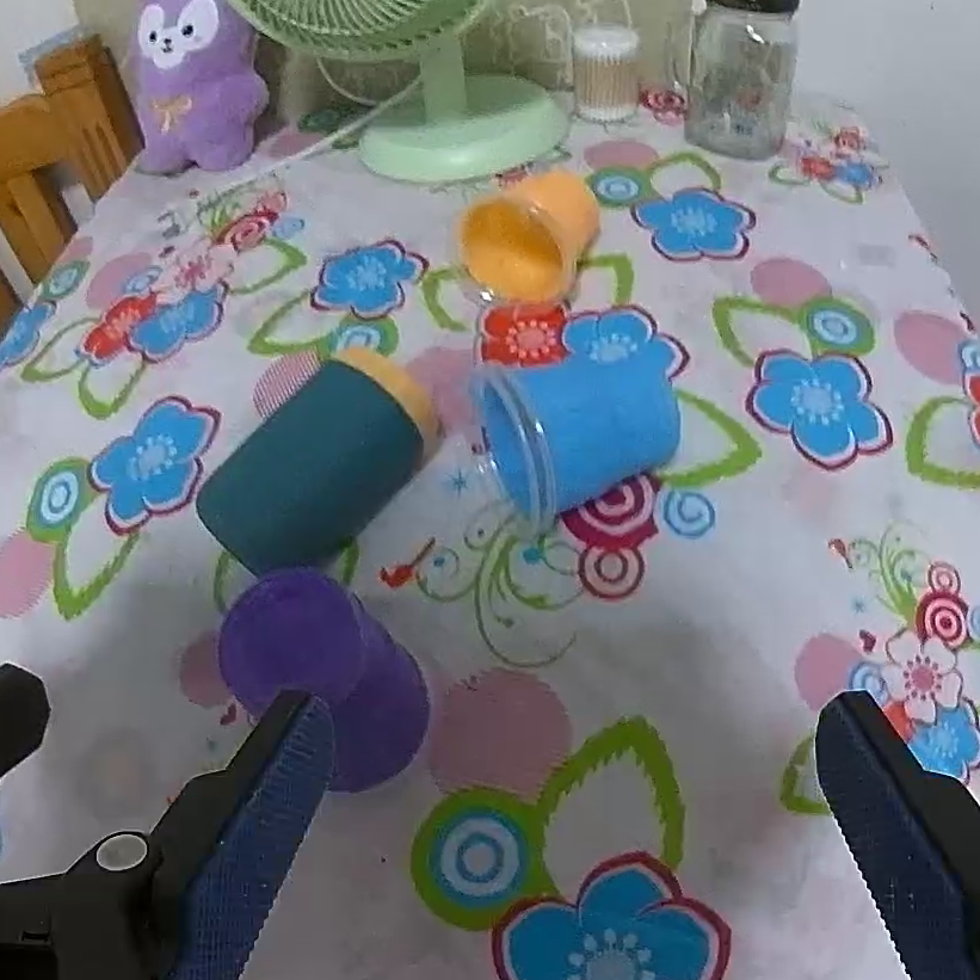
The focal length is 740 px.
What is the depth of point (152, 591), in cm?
32.6
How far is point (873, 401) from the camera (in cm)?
38.3
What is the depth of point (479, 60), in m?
0.597
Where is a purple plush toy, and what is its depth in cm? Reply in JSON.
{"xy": [197, 85], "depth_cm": 49.7}
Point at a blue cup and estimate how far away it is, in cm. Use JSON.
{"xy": [575, 425], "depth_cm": 29.9}
